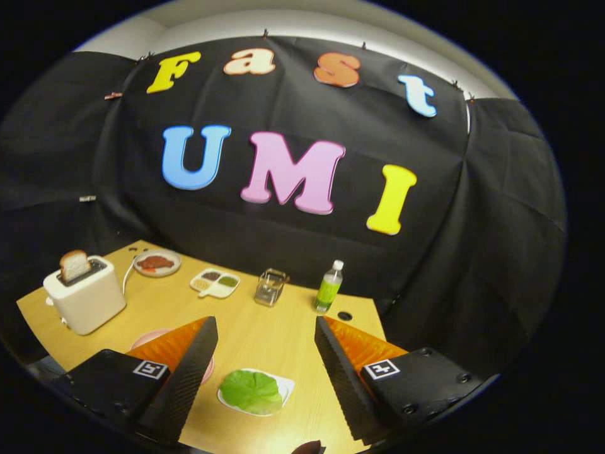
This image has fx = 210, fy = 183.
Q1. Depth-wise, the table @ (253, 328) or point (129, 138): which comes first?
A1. The table @ (253, 328)

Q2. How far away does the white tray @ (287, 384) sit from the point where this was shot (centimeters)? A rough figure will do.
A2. About 32 cm

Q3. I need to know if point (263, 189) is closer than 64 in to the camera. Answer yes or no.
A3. Yes

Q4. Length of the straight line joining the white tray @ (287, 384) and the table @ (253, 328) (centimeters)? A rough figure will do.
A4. About 22 cm

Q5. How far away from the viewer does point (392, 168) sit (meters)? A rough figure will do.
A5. About 0.73 m

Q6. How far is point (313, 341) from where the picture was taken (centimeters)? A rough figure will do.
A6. About 49 cm

